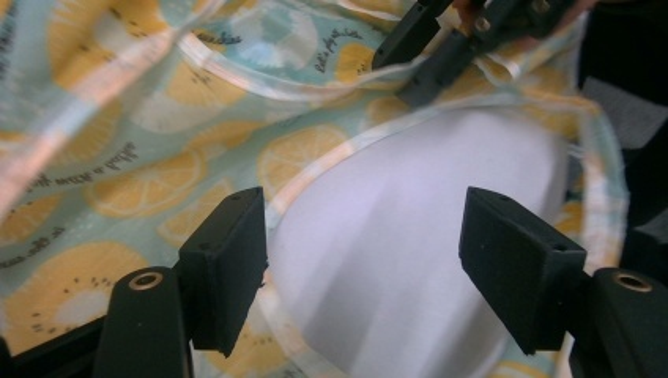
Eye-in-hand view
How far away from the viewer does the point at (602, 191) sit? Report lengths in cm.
17.8
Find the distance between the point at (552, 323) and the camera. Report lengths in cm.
7.1
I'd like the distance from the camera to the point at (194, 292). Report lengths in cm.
7.0
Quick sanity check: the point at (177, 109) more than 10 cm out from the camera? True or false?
true
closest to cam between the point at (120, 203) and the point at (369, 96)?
point at (120, 203)
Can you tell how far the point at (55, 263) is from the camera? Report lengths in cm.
12.6
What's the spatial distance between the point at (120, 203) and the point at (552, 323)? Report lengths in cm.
15.5
